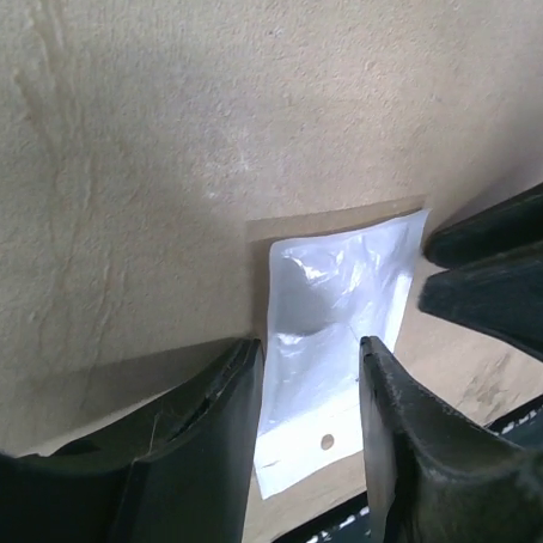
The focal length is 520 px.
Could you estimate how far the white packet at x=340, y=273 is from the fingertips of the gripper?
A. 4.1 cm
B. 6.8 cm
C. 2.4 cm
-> C
